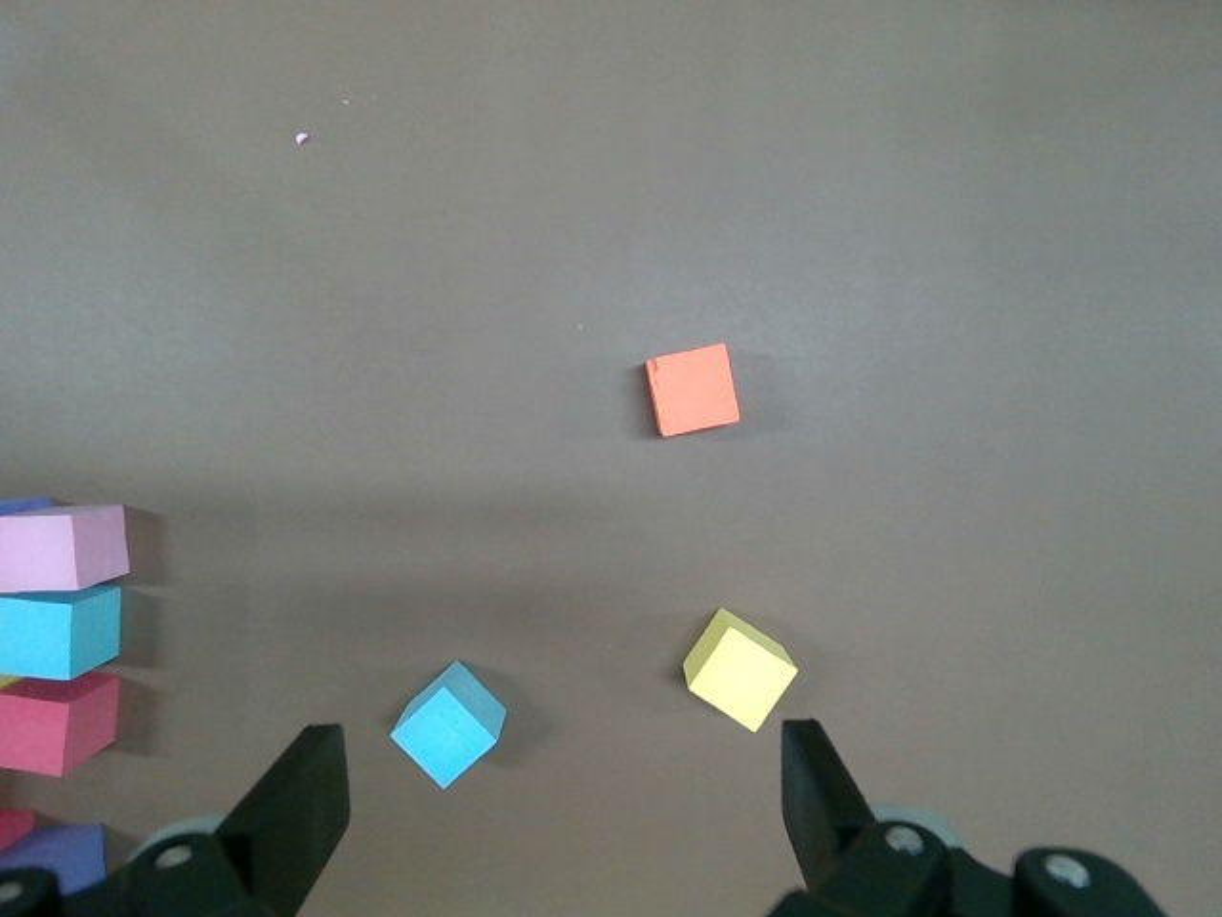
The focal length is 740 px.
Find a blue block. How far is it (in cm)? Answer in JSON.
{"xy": [58, 633], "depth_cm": 56.7}
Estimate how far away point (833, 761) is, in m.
0.13
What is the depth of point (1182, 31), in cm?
58.7
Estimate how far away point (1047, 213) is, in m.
0.60
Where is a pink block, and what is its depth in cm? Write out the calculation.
Position in the image: (63, 547)
Opposite edges: (62, 507), (66, 590)
Span in pixels = sqrt((66 - 62)**2 + (590 - 507)**2) = 83 px
True span ~ 6.5 cm
Distance from the camera = focal length * true span / span in pixels = 740 * 6.5 / 83 = 58.0 cm
